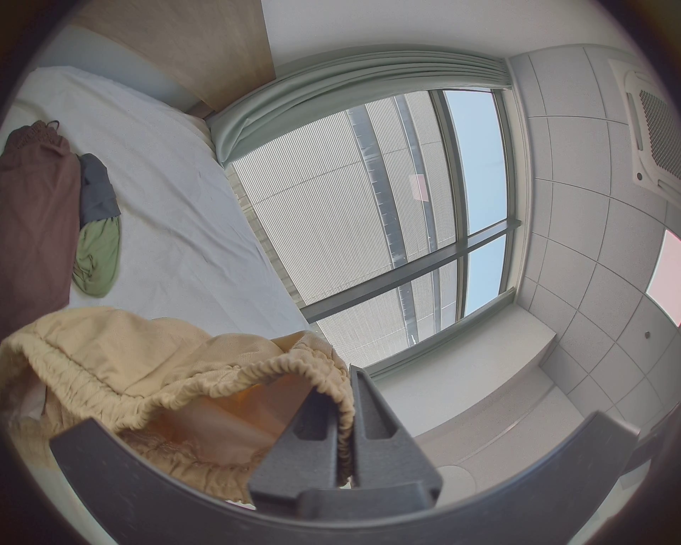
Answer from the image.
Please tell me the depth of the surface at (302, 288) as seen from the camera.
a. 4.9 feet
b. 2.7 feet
a

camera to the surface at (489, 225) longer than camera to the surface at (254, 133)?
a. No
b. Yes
b

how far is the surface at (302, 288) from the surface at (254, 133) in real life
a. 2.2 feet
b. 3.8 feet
b

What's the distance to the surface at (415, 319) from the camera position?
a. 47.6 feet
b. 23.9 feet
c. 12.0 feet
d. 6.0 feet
d

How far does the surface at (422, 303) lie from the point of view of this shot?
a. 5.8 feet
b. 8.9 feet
a

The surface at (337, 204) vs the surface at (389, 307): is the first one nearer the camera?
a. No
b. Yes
b

